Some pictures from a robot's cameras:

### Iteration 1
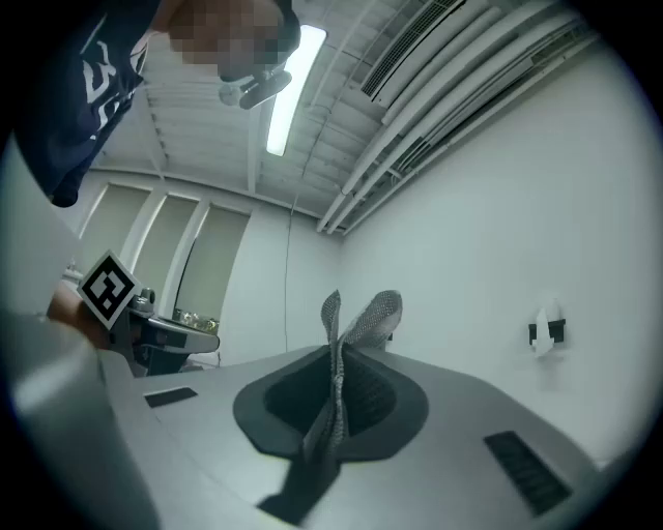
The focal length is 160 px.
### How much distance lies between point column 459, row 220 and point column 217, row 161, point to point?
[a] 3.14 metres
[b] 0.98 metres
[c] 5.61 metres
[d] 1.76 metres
[a] 3.14 metres

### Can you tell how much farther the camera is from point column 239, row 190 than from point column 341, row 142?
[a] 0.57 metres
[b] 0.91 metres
[a] 0.57 metres

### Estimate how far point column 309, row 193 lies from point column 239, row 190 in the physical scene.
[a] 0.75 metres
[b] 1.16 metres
[b] 1.16 metres

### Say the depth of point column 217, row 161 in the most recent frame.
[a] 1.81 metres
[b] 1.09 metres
[a] 1.81 metres


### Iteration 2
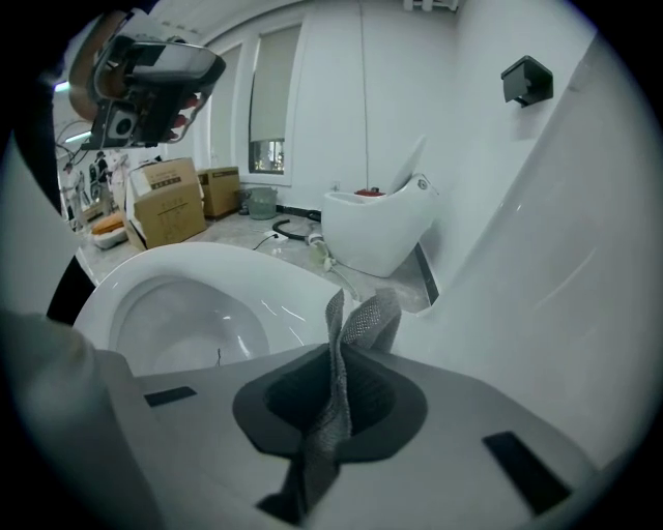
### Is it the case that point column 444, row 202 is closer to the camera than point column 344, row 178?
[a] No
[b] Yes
[b] Yes

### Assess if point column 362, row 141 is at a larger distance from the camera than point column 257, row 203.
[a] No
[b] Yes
[a] No

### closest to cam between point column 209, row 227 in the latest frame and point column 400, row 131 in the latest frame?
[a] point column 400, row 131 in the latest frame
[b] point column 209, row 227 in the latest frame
[a] point column 400, row 131 in the latest frame


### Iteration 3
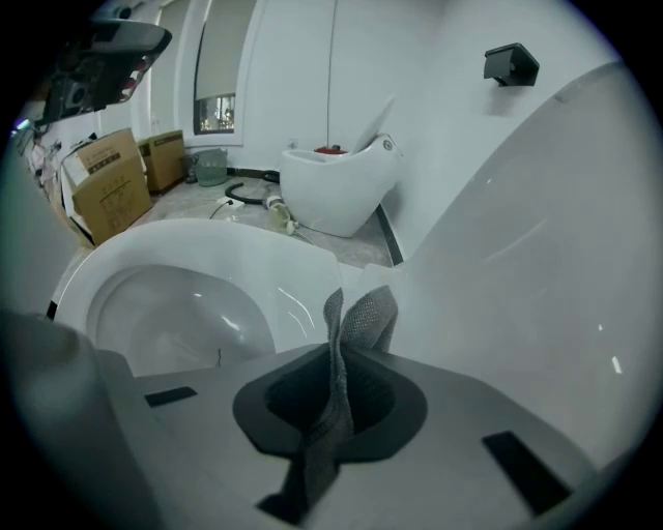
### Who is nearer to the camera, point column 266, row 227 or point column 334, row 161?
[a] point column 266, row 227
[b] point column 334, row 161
[b] point column 334, row 161

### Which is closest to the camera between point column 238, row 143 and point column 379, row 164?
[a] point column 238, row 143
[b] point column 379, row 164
[b] point column 379, row 164

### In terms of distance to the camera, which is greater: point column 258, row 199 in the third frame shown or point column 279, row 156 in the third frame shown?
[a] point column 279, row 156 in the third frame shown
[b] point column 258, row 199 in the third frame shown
[a] point column 279, row 156 in the third frame shown

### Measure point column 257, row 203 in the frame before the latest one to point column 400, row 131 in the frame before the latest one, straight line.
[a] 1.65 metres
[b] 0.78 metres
[a] 1.65 metres

